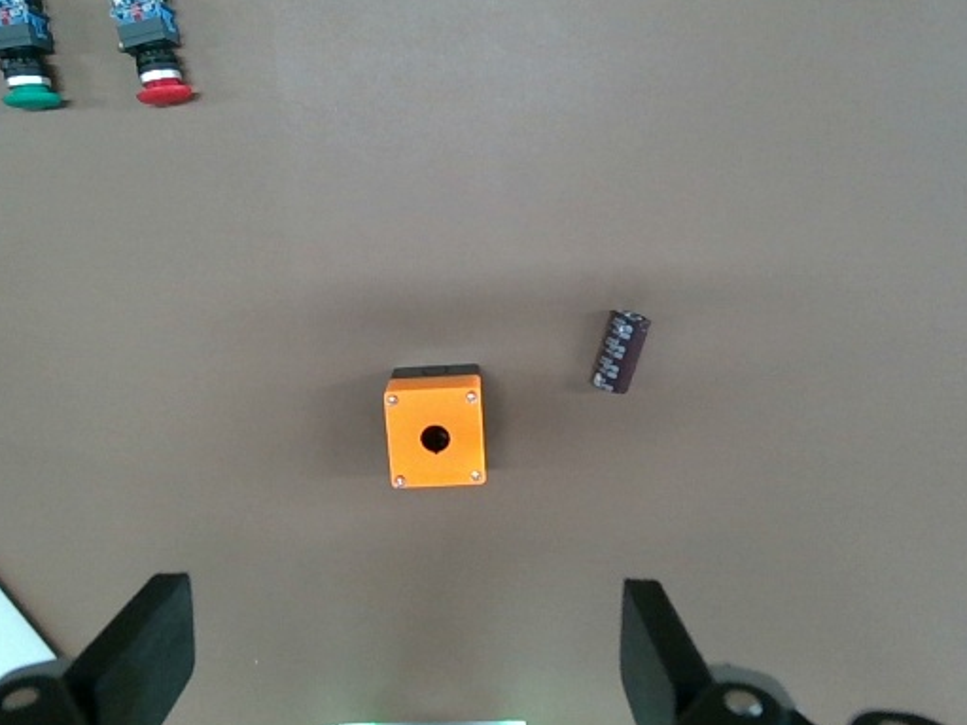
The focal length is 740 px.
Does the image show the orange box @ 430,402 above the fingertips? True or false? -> True
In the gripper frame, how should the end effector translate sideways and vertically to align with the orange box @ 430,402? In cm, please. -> Left by 1.0 centimeters; down by 3.8 centimeters
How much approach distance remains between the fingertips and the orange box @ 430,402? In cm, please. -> 38.0 centimeters
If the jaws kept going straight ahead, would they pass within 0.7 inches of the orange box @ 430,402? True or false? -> False
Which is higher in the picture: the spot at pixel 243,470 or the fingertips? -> The spot at pixel 243,470
